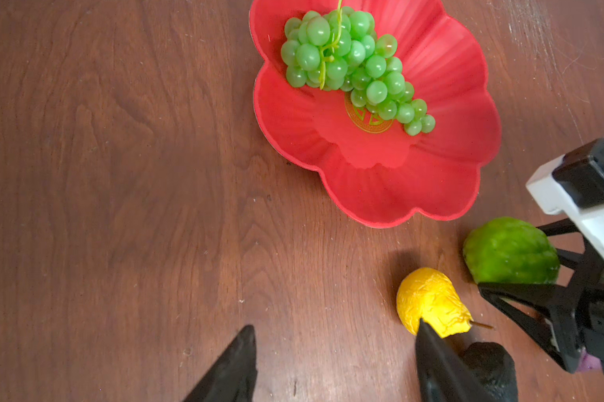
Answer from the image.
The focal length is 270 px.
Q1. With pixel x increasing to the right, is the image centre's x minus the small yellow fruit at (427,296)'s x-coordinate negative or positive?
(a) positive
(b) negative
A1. b

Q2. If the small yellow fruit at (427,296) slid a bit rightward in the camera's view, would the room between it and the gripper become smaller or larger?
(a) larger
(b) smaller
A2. a

